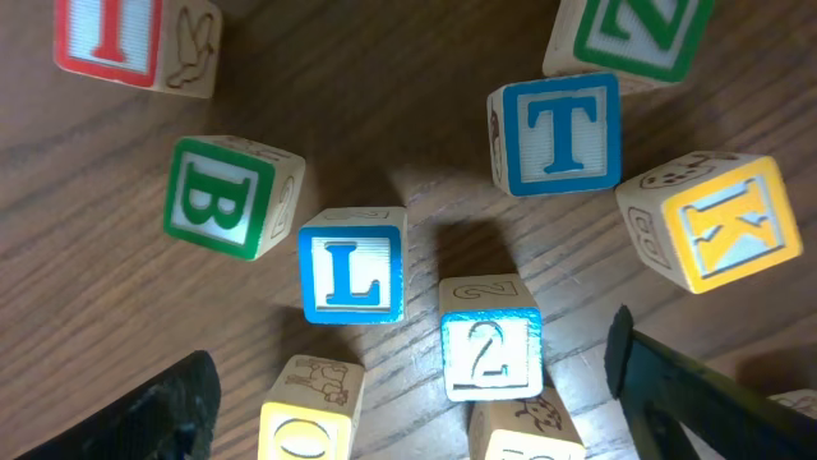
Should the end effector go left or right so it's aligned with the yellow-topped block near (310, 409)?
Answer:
left
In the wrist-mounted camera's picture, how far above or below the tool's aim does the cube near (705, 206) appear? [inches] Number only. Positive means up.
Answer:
+1.2
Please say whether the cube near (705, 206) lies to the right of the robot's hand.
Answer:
yes
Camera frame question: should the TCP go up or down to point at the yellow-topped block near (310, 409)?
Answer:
down
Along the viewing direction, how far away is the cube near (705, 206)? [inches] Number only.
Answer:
4.3
